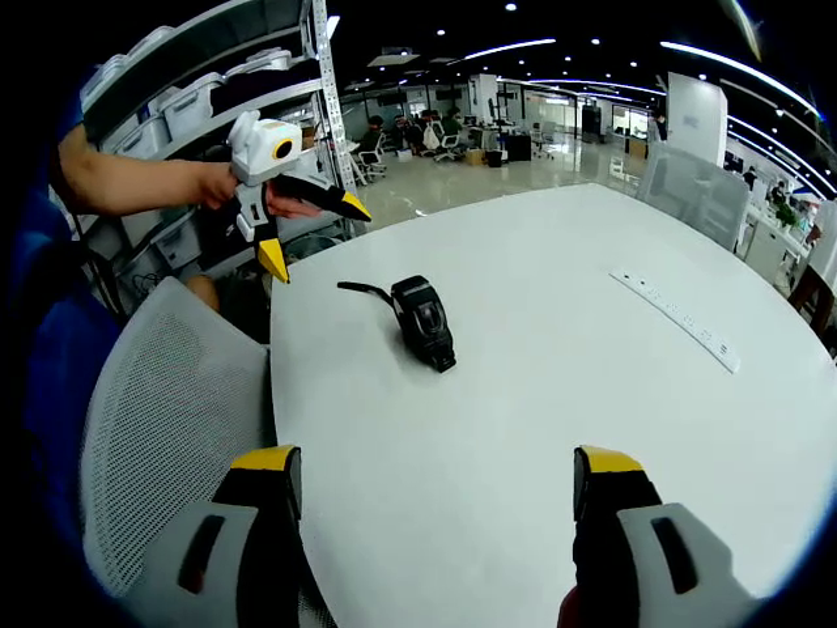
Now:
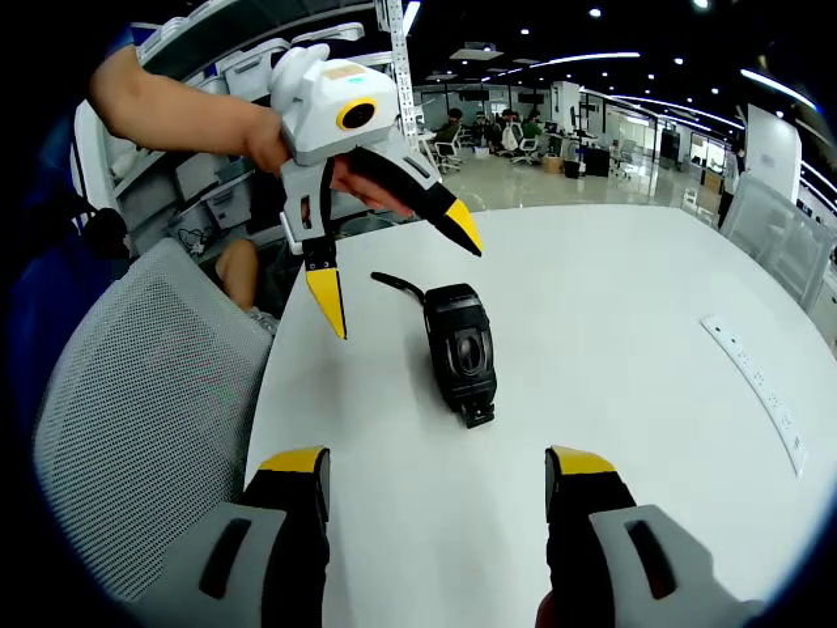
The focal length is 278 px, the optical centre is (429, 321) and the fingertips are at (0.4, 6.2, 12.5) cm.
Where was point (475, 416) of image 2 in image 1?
[442, 362]
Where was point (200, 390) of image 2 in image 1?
[219, 398]
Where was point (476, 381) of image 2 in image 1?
[438, 337]
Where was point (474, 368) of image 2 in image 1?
[435, 327]
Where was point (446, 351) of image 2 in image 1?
[415, 319]
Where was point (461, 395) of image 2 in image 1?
[430, 349]
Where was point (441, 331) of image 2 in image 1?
[408, 308]
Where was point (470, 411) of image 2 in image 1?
[439, 360]
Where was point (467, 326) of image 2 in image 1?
[426, 301]
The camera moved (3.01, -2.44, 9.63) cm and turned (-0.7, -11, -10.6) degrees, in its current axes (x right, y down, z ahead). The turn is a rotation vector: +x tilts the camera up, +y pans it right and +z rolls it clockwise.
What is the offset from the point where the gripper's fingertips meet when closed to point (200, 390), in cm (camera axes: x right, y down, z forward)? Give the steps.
Match in image 1: (219, 398)
Lens distortion: too large to triangulate
Depth by eye ≈ 20.9 cm
Right of the camera ≈ -23.7 cm
Down from the camera ≈ 7.2 cm
From the fingertips = (right, down, depth) - fingertips = (-23.7, 7.2, 20.9) - (0.4, 6.2, 12.5) = (-24.1, 1.0, 8.4) cm
Between the fingers? no
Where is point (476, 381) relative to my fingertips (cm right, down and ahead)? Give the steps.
Match in image 1: (438, 337)
Lens distortion: small
Without the rotation = (438, 337) rotated by (0.7, 11, 10.6) degrees = (489, 340)
Disparity in y = 340 - 381 = -41 px
Pixels from centre = 340 - 321 = 19 px
Depth = (focal length × move down - pixels from centre × move ahead) / disparity = (278 × (-2.44) - 19 × 9.63) / (-41) = (-678.32 - 182.97) / (-41) = -861.29 / (-41) = 21.0 cm
Right of the camera ≈ 3.7 cm
Down from the camera ≈ 4.7 cm
From the fingertips = (right, down, depth) - fingertips = (3.7, 4.7, 21.0) - (0.4, 6.2, 12.5) = (3.3, -1.5, 8.5) cm
Between the fingers? no
